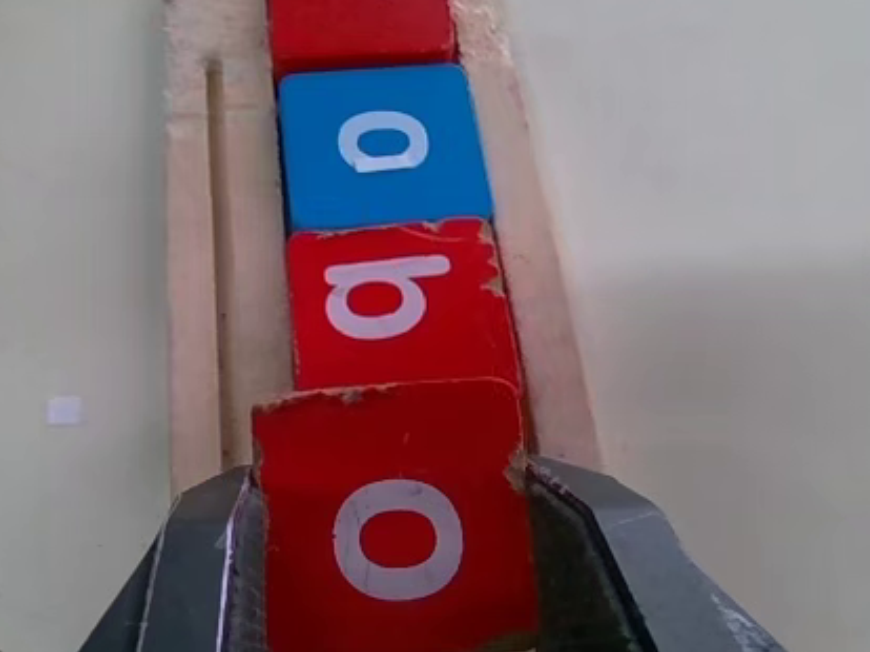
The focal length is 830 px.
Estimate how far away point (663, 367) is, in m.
0.121
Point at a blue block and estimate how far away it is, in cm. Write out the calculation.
Position in the image: (358, 127)
Edges: (284, 154), (477, 139)
Size in the image = √((477 − 284)² + (154 − 139)²) = 194 px
Actual size ≈ 3.0 cm
Distance from the camera = focal length × actual size ÷ size in the image = 830 × 3.0 ÷ 194 = 12.8 cm
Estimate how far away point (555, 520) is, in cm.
8.4
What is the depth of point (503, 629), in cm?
8.8
